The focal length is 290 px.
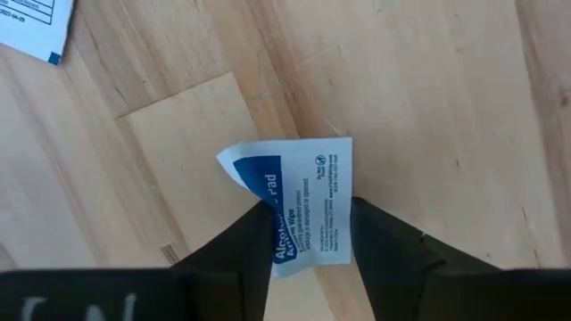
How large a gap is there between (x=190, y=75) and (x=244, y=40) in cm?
2.0

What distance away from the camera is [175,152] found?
0.324 ft

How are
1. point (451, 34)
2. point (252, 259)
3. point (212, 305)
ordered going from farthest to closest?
1. point (451, 34)
2. point (252, 259)
3. point (212, 305)

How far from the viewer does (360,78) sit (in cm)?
9.3

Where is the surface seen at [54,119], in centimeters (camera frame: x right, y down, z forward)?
(-7.8, -1.5, 9.6)

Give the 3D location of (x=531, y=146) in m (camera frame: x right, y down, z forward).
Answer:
(0.085, -0.006, 0.099)

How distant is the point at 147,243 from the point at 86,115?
0.050m

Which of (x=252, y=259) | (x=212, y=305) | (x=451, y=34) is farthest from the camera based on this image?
(x=451, y=34)

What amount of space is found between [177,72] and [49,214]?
2.82 inches

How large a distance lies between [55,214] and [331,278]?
106 millimetres

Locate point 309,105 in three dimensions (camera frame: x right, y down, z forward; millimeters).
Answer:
(7, -19, 95)

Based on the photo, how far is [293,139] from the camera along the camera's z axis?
9.8 centimetres

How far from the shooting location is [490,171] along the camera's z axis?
0.333 feet

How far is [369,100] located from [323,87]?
0.016 metres

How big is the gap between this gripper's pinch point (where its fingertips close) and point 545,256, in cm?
9.1

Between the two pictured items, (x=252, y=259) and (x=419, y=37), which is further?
(x=419, y=37)

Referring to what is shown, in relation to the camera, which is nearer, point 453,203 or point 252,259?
point 252,259

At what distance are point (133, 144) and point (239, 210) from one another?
43 mm

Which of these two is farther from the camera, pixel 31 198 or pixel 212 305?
pixel 31 198

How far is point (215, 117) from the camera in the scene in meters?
0.096

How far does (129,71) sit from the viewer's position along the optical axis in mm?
92

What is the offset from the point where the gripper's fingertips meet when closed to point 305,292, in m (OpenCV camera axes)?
(-0.003, 0.032, 0.004)

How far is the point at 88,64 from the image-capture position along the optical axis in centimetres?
9.1

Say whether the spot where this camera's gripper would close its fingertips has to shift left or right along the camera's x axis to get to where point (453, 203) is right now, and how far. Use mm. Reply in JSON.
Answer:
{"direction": "right", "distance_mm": 50}

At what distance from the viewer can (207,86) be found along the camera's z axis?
0.093m

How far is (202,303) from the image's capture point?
0.127ft

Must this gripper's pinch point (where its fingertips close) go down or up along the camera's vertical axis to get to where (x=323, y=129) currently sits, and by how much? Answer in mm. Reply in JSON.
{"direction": "up", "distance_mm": 30}
